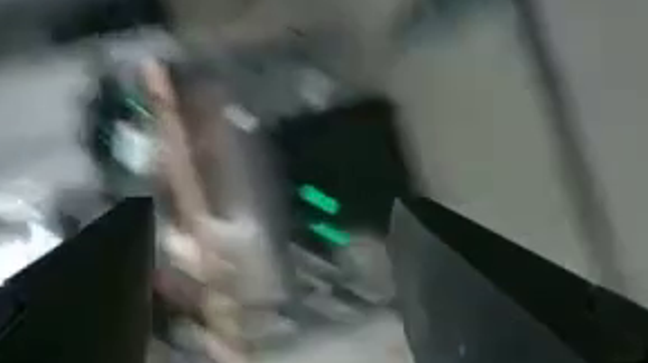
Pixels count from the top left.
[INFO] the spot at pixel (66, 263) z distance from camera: 7.9cm.
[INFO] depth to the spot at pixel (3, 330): 6.4cm.
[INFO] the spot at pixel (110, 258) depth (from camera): 8.1cm.
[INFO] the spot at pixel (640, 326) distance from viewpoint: 7.3cm.
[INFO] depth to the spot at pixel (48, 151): 374.1cm.
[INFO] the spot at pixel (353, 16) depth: 294.6cm.
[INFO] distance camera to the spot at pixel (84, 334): 6.9cm.
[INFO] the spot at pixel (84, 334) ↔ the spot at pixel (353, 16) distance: 296.1cm.
